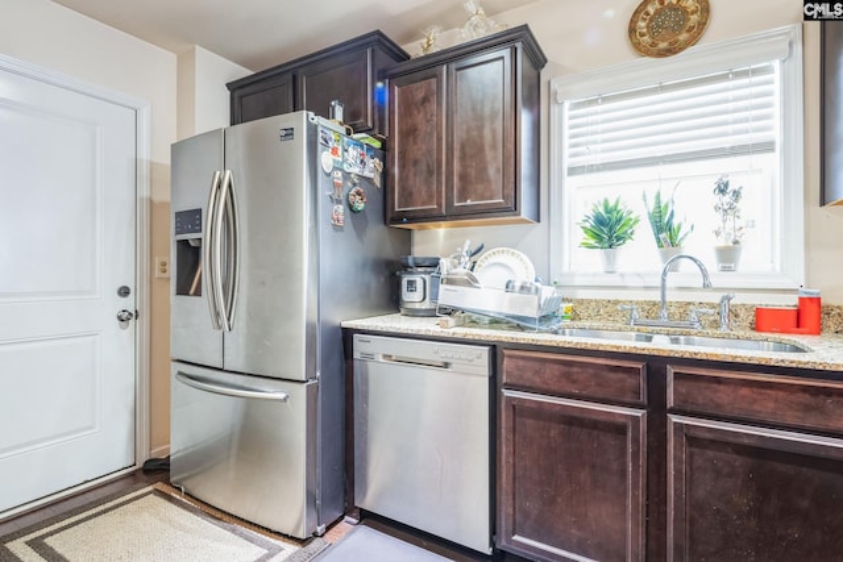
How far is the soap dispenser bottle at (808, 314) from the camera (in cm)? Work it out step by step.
Opposite edges: (809, 288), (809, 334)
Real span ≈ 17.5 cm
Span in pixels = 334 - 288 = 46 px
Focal length ≈ 420 px
Distance = focal length · real span / span in pixels = 420 · 17.5 / 46 = 159.8 cm
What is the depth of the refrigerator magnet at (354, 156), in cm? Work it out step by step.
Opposite edges: (354, 139), (353, 174)
Real span ≈ 16.6 cm
Span in pixels = √((354 - 353)² + (174 - 139)²) = 35 px
Distance = focal length · real span / span in pixels = 420 · 16.6 / 35 = 199.2 cm
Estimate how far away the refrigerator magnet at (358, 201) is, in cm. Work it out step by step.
Opposite edges: (356, 186), (357, 213)
Real span ≈ 12.8 cm
Span in pixels = √((357 - 356)² + (213 - 186)²) = 27 px
Distance = focal length · real span / span in pixels = 420 · 12.8 / 27 = 199.1 cm
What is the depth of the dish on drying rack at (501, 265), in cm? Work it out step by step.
Opposite edges: (473, 270), (535, 270)
Real span ≈ 31.8 cm
Span in pixels = 535 - 473 = 62 px
Distance = focal length · real span / span in pixels = 420 · 31.8 / 62 = 215.4 cm
